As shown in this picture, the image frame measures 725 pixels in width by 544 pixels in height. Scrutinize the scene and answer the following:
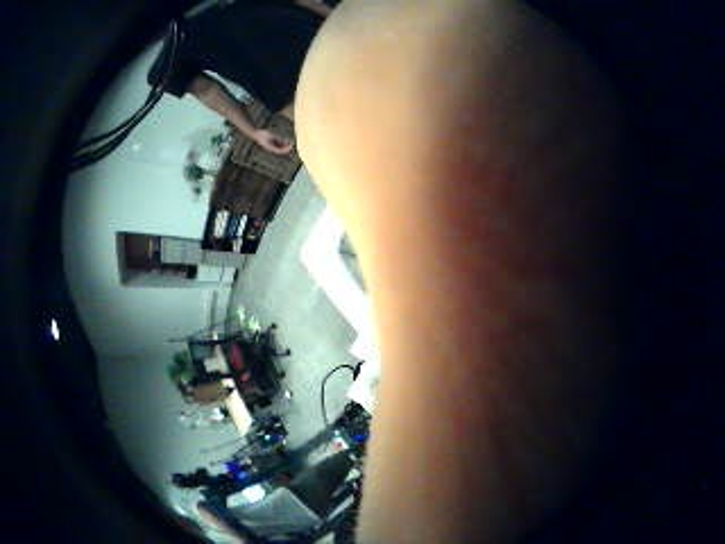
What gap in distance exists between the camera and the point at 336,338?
137.8cm

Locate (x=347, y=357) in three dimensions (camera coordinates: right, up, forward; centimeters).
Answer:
(-11.6, -73.9, 130.4)

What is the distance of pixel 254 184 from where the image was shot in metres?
1.63

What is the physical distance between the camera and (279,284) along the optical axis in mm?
1896

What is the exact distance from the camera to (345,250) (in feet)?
0.73

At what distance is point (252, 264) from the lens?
2.38m

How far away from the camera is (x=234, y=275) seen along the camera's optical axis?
2.69m

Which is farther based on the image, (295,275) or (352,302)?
(295,275)

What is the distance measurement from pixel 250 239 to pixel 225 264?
0.57 metres

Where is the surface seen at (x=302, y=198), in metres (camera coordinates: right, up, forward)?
(-0.658, 0.763, 1.757)

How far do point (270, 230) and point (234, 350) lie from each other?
5.072ft

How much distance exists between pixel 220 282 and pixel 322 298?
2.37m

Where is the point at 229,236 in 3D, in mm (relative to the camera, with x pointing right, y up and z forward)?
(-1743, 401, 1886)

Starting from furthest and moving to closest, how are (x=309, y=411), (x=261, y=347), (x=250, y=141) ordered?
1. (x=261, y=347)
2. (x=309, y=411)
3. (x=250, y=141)

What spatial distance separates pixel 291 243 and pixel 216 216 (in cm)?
107.6

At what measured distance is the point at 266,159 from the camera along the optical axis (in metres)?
1.51

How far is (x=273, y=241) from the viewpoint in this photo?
2.04m

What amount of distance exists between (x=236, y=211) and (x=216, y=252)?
79.4 cm

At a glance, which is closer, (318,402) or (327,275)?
(327,275)

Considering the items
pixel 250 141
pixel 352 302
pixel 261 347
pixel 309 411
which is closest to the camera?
pixel 352 302

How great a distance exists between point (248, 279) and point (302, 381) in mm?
1798

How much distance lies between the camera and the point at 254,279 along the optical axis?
2296 millimetres

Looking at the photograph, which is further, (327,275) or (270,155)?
(270,155)
